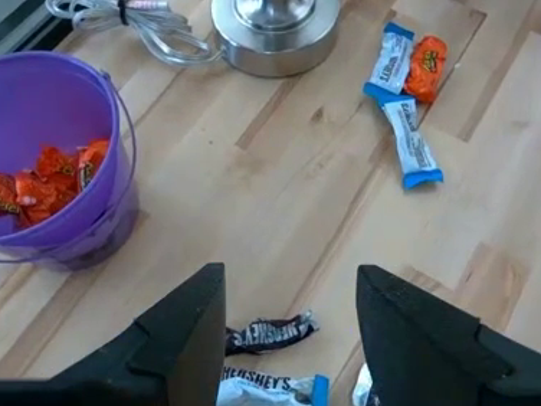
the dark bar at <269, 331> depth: 13 inches
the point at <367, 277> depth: 4 inches
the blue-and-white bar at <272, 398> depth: 12 inches
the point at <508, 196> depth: 16 inches
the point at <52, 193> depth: 13 inches
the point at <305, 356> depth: 14 inches
